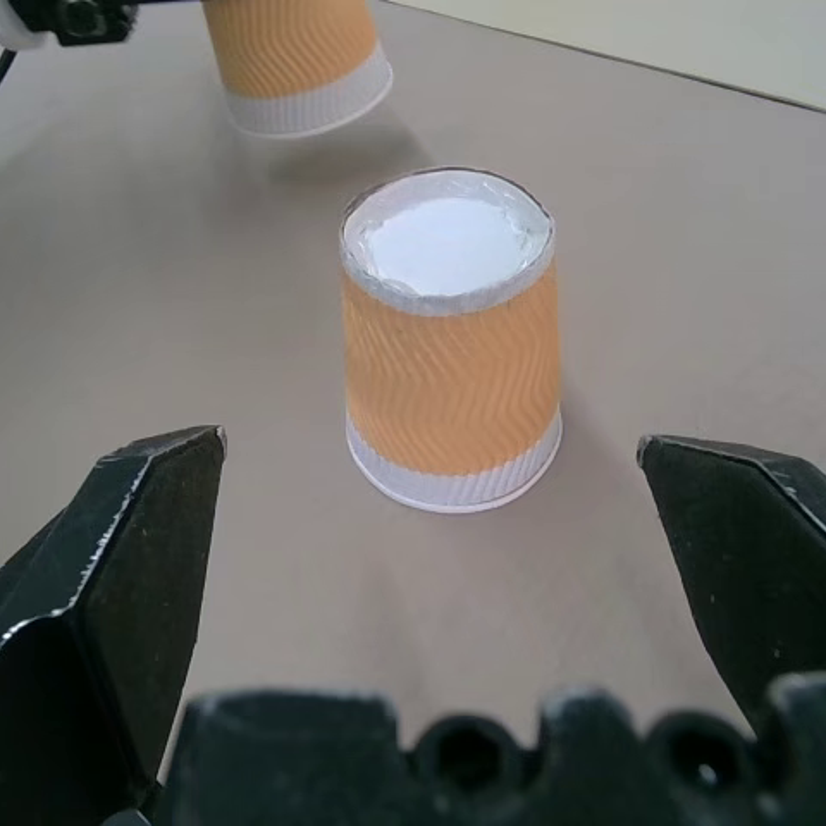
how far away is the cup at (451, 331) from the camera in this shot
~174 millimetres
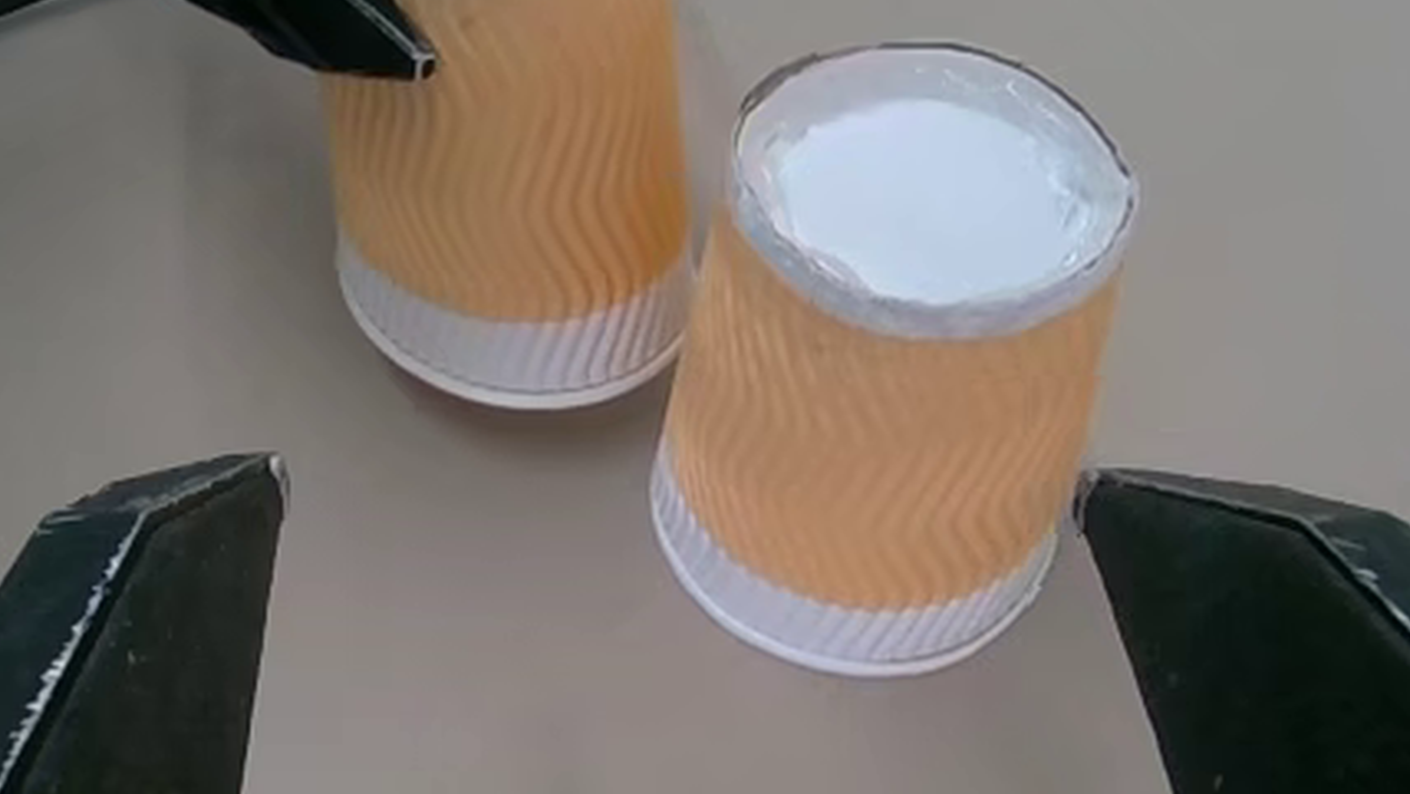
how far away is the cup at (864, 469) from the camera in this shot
~194 millimetres
